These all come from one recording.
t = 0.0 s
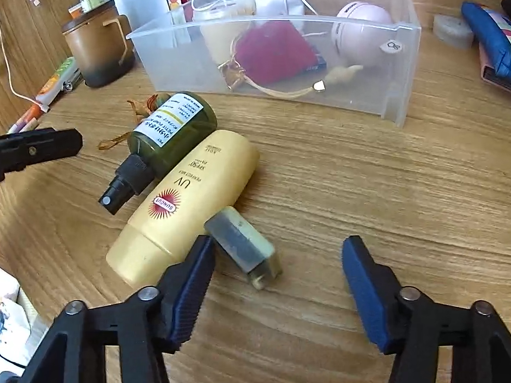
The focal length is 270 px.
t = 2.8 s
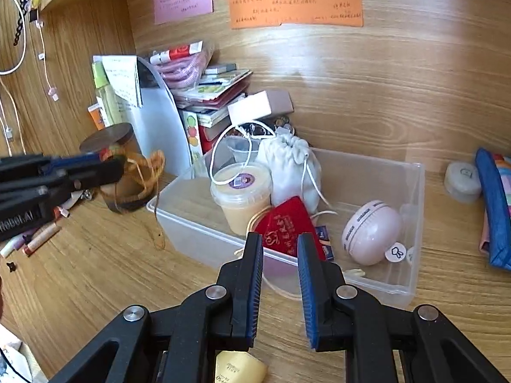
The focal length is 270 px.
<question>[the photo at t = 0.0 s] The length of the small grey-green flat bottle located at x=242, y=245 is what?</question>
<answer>0.040 meters end to end.</answer>
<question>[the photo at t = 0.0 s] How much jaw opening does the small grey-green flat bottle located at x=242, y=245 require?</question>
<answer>Best guess: 0.017 meters.</answer>
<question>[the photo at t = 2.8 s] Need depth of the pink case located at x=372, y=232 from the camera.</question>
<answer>0.220 meters from the camera.</answer>
